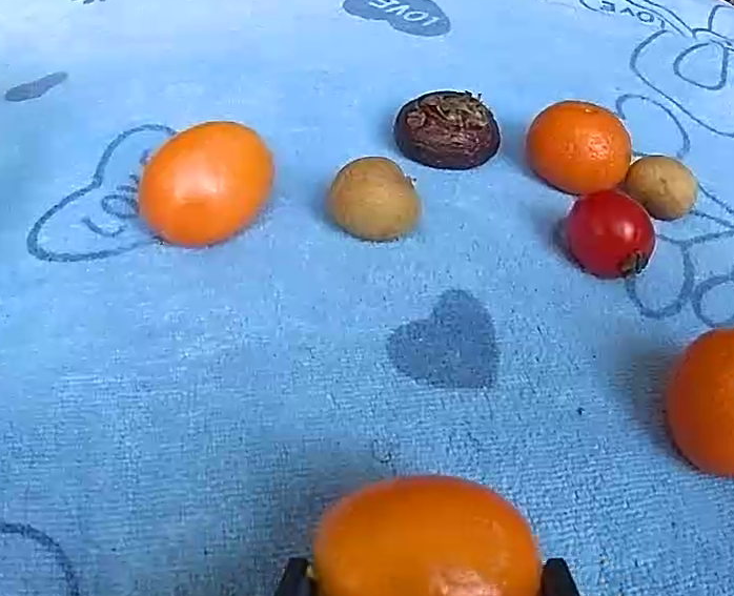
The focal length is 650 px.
Camera-to-pixel (609, 388) range? Reply in plain English.
It's 16.5 cm away.
Camera-to-pixel (578, 411) range? Reply in plain English.
It's 15.9 cm away.
Camera-to-pixel (398, 3) range? Reply in plain English.
It's 38.8 cm away.
